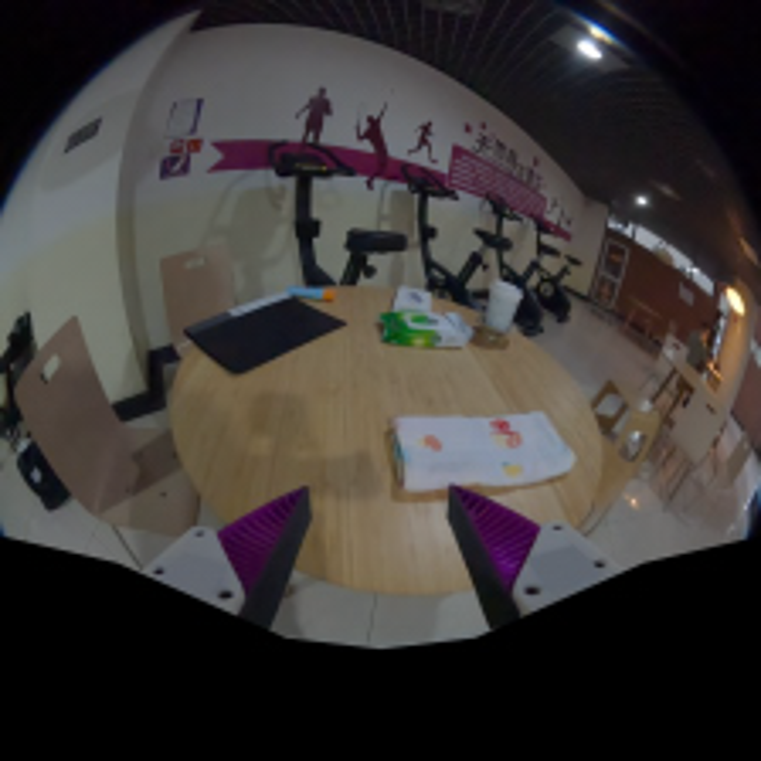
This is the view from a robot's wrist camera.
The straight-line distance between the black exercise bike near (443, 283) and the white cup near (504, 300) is 1648 millimetres.
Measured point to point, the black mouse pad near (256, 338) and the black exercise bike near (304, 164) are 1350 millimetres apart.
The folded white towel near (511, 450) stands 24 millimetres high.
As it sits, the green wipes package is 39 millimetres tall.
